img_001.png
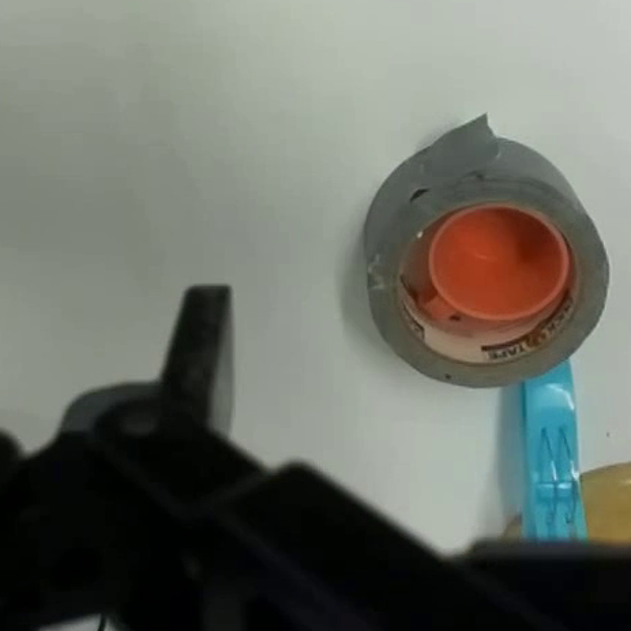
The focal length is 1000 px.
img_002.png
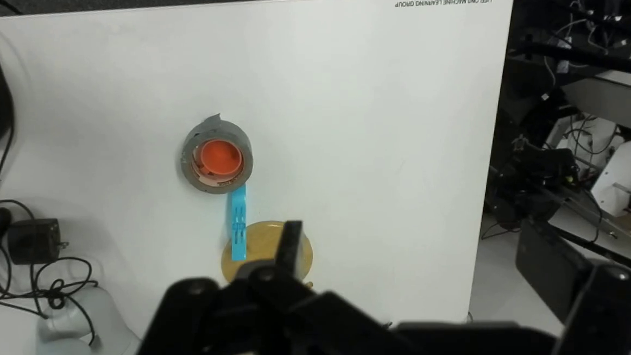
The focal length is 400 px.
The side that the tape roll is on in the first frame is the right.
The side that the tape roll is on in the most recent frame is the left.
